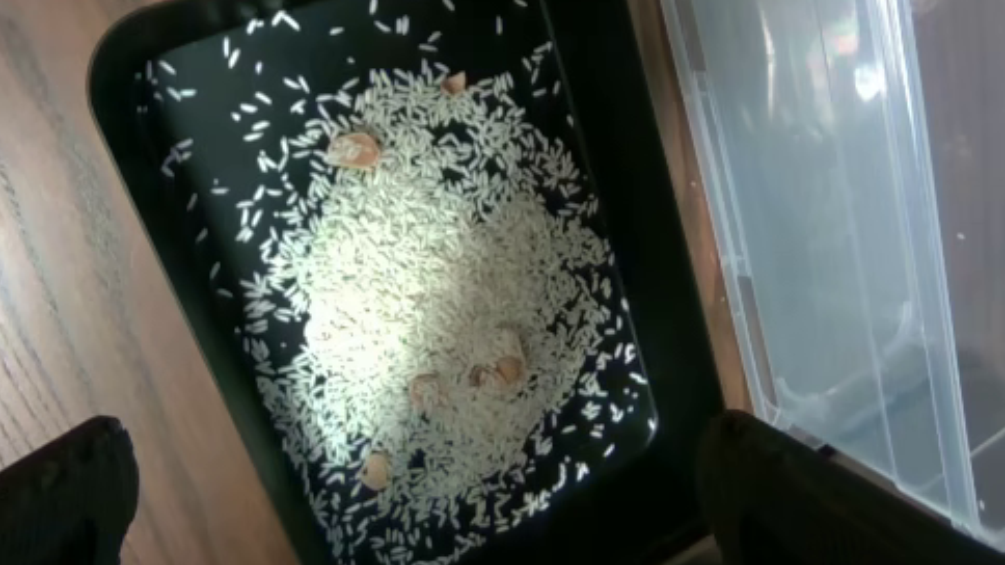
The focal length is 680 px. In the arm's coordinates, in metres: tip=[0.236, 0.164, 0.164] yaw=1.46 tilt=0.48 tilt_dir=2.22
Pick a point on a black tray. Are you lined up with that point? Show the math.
Black tray: pixel (617, 522)
Spot straight below the gripper: (251, 242)
Error right in the picture ≈ 0.167 m
Error up in the picture ≈ -0.144 m
Picture right, in the arm's axes = (cos(yaw), sin(yaw)) = (cos(1.46), sin(1.46)) = (0.111, 0.994)
Picture up, in the arm's axes = (-sin(yaw), cos(yaw)) = (-0.994, 0.111)
Move = error right · picture right + error up · picture up = 0.167 · (0.111, 0.994) + (-0.144) · (-0.994, 0.111) = (0.162, 0.150) m
Goal = tip + move = (0.236, 0.164) + (0.162, 0.150) = (0.398, 0.314) m
Length of the move = √(0.162² + 0.150²) = 0.221 m
Lined up (within 0.02 m)? 0.221 ≥ 0.02, so no
